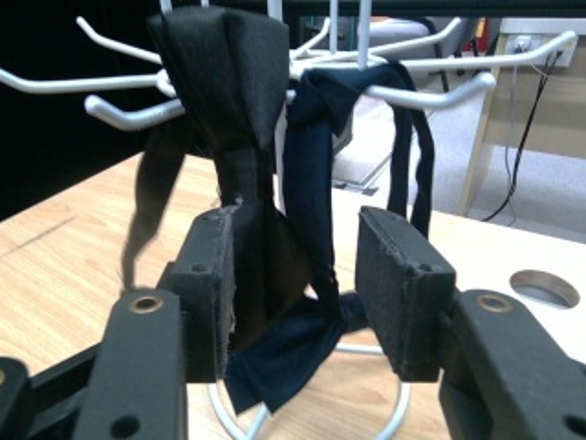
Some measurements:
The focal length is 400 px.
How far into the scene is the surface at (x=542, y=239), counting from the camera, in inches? Around 15.7 in.
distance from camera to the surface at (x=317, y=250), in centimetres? Depth: 14.1 cm.
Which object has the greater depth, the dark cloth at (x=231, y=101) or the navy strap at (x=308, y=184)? The more distant is the navy strap.
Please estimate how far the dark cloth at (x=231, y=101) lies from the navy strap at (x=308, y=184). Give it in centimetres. roughly 4.3 cm
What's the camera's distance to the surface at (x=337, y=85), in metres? Somewhere near 0.111 m.
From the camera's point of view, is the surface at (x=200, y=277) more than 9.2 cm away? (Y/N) N
